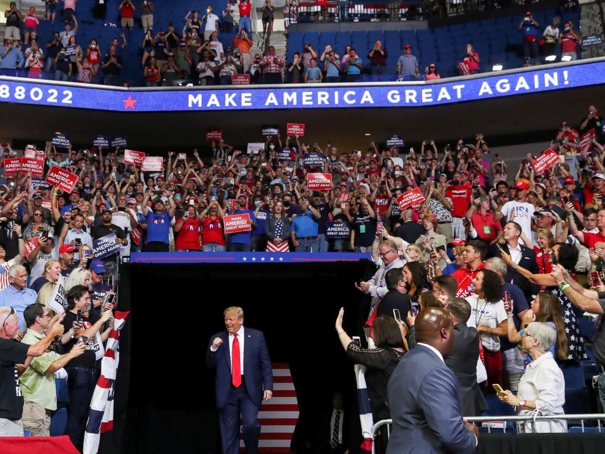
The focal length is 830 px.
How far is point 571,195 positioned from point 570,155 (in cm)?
322

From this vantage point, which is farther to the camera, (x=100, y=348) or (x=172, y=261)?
(x=172, y=261)

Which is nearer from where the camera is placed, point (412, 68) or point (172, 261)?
point (172, 261)

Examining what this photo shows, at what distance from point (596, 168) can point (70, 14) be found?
1532 centimetres

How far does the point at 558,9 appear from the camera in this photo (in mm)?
23304

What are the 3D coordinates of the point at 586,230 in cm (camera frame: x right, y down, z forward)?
(389, 4, 1170)

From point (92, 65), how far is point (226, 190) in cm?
773

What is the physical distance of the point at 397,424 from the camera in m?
4.38

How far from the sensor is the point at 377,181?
16.1 metres

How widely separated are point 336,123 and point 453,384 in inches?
756

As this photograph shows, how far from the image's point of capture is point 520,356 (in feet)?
25.9

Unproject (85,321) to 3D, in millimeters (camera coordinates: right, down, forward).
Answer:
(-2163, 942, 8218)

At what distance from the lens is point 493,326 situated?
754 centimetres

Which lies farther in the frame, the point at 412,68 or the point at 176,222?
the point at 412,68

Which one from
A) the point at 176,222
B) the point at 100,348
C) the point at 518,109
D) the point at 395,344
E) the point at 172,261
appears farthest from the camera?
the point at 518,109

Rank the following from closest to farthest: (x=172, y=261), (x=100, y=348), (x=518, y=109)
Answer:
1. (x=100, y=348)
2. (x=172, y=261)
3. (x=518, y=109)

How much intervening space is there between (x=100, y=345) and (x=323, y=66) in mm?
15250

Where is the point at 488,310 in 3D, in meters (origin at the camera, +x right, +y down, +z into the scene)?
(1.66, 0.75, 7.59)

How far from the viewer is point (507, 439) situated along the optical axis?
5.88 m

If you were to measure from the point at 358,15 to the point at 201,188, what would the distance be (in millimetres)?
10731

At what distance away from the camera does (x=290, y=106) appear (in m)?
21.0

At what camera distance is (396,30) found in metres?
24.9

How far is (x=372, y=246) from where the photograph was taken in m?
12.3
